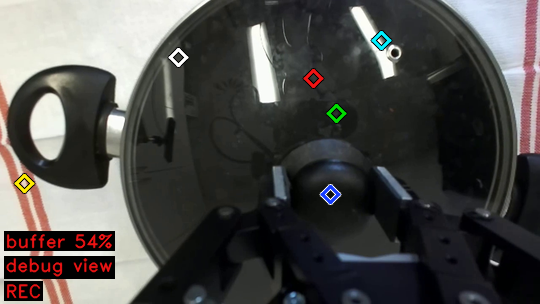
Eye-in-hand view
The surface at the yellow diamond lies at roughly 34cm from the camera.
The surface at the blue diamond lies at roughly 16cm from the camera.
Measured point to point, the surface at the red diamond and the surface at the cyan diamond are 5cm apart.
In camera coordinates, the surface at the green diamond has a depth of 19cm.
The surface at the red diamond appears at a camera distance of 19cm.
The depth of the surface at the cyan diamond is 18cm.
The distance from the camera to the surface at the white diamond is 19cm.
